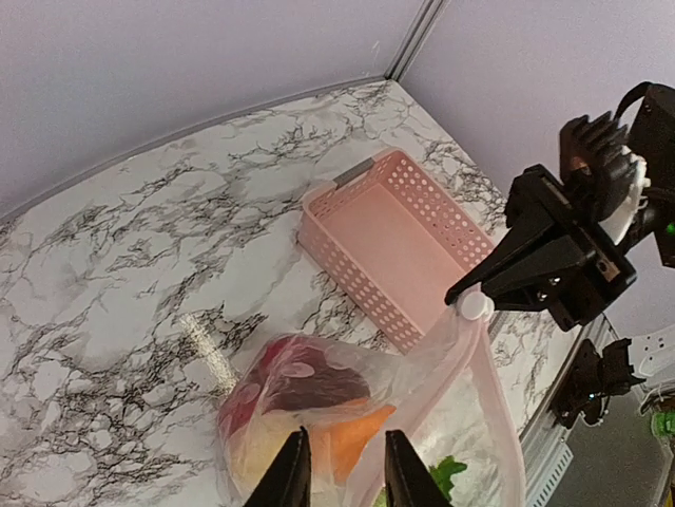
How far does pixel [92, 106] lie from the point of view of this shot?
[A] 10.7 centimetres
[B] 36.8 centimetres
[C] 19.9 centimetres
B
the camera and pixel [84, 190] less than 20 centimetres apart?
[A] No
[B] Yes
A
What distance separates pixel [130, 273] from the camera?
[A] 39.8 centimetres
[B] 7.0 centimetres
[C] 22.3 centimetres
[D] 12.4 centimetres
A
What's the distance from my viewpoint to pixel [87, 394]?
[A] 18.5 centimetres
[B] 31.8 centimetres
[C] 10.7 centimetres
B
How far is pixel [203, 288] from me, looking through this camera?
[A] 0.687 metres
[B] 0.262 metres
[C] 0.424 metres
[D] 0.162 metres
C
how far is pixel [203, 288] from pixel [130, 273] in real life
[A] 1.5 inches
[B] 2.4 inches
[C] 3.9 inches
C
